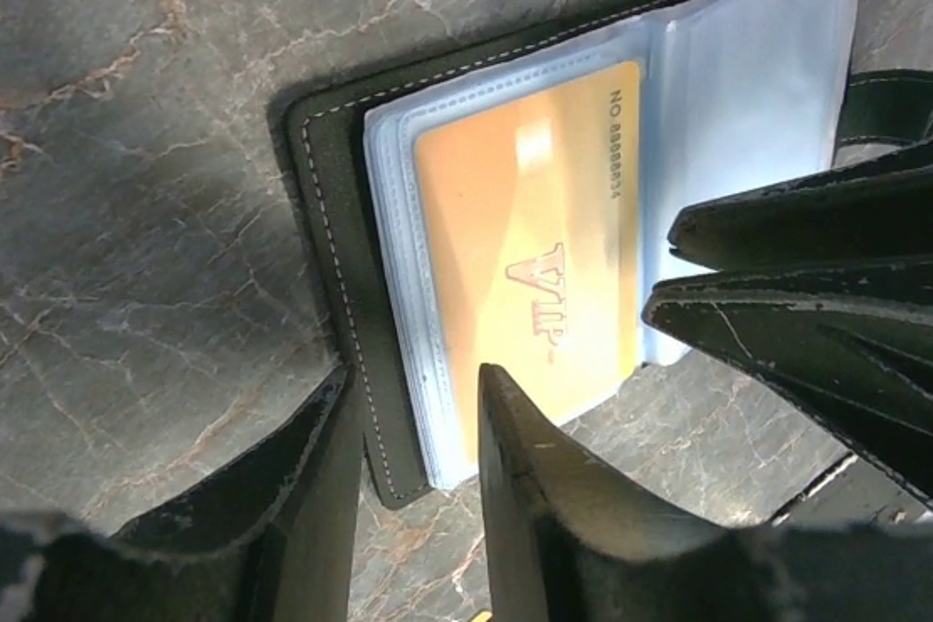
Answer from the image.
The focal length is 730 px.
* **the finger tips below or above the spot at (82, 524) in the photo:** above
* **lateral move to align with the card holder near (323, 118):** 1.6 cm left
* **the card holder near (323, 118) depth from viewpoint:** 12.7 cm
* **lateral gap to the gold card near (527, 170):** 2.3 cm right
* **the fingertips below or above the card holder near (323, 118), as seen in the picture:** below
